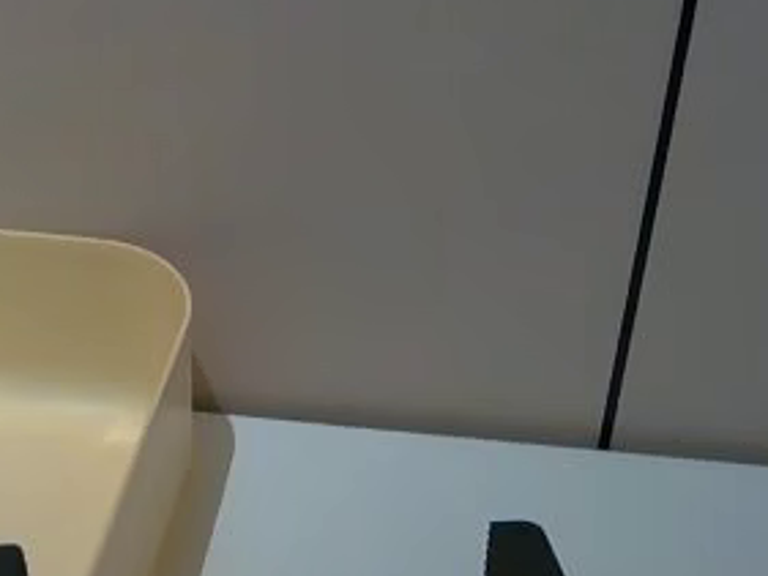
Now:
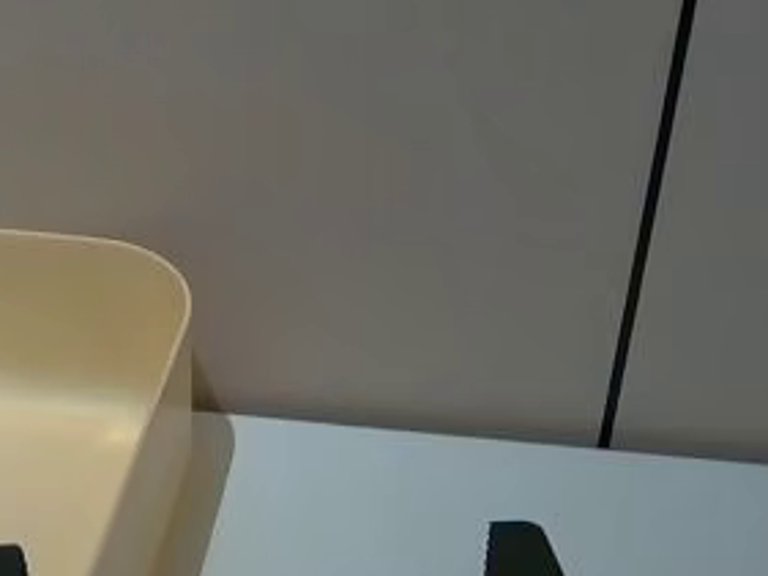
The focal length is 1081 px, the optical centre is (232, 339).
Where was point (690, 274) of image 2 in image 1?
[689, 275]
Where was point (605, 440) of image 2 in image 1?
[605, 441]
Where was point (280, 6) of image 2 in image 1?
[280, 7]
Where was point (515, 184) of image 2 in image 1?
[514, 185]
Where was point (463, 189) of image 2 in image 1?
[462, 190]
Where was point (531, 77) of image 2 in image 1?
[531, 79]
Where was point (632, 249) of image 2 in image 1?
[631, 251]
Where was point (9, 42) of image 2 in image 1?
[9, 43]
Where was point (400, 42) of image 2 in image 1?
[400, 43]
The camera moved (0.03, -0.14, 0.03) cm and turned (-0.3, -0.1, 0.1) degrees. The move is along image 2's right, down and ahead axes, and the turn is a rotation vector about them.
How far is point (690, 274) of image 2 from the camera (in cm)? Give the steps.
Same point in image 1: (689, 275)
Lens distortion: small
Without the rotation = (689, 275) rotated by (0.3, 0.1, -0.1) degrees = (691, 268)
Shift in y = 268 - 274 = -6 px, too small to triangulate
Estimated depth ≈ 37.8 cm
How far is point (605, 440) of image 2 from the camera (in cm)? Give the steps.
Same point in image 1: (605, 441)
Lens distortion: small
Without the rotation = (605, 441) rotated by (0.3, 0.1, -0.1) degrees = (607, 435)
Shift in y = 435 - 440 = -5 px, too small to triangulate
Estimated depth ≈ 43.5 cm
